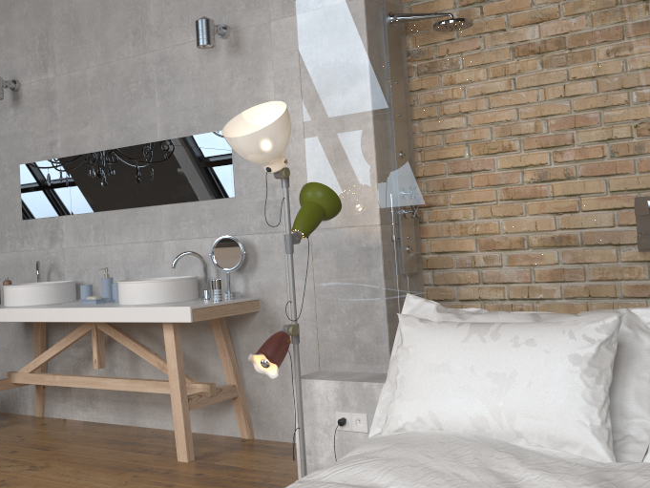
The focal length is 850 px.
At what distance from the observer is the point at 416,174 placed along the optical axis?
3.35 metres

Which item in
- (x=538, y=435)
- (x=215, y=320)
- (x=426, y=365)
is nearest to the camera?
(x=538, y=435)

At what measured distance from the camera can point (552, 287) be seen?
10.1 ft

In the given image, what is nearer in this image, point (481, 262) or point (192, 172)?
point (481, 262)

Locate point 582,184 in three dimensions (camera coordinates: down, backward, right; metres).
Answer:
(-0.21, -3.02, 0.89)

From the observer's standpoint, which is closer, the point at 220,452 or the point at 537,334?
the point at 537,334

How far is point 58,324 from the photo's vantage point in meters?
5.45

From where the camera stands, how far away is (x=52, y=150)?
544 cm

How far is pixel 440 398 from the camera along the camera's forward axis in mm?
2639

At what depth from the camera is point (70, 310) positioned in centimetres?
455

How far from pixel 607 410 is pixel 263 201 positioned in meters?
2.45

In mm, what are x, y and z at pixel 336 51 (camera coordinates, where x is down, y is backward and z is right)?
(-808, -3523, 48)

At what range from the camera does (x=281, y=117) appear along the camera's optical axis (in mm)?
3028

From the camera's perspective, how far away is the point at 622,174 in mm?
2947

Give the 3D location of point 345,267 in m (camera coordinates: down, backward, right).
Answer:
(0.10, -3.54, 0.08)

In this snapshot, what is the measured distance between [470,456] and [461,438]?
16cm

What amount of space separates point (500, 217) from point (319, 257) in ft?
2.66

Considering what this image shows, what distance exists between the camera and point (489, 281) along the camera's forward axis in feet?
10.5

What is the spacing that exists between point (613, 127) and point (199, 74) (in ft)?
8.29

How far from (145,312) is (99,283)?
1.11 metres

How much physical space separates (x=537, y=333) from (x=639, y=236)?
612mm

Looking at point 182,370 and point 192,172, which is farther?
point 192,172

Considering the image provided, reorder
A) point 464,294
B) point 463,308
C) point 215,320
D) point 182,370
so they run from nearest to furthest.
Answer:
point 463,308 < point 464,294 < point 182,370 < point 215,320
